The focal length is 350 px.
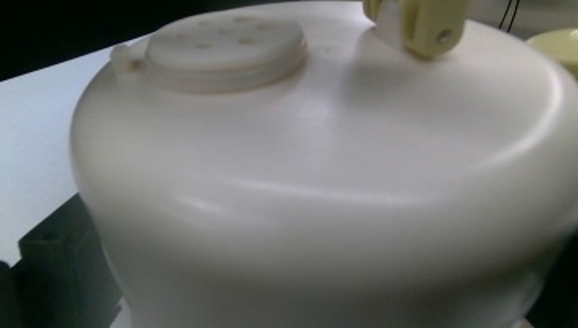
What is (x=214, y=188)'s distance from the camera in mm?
46

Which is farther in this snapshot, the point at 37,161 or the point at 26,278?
the point at 37,161

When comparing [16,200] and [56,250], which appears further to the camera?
[16,200]

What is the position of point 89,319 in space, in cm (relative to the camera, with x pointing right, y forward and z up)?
(-3.8, 6.5, -3.0)

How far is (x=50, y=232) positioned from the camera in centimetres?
6.1

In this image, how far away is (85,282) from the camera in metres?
0.063

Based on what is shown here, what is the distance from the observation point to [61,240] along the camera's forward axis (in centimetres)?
5.9

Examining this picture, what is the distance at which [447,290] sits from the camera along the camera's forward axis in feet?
0.150

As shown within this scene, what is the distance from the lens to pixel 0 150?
0.791 feet

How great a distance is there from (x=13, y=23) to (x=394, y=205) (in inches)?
34.71

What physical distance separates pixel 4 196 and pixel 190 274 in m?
0.220

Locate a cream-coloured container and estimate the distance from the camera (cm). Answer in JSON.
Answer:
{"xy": [334, 188], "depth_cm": 4.6}

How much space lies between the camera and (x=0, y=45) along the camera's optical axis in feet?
2.159

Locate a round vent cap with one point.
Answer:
(225, 52)

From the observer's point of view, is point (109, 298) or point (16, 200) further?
point (16, 200)

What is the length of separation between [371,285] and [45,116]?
322mm

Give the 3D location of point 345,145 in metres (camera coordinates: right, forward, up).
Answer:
(0.008, 0.051, 0.003)

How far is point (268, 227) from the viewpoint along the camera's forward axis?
44 millimetres

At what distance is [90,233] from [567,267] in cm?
8.8
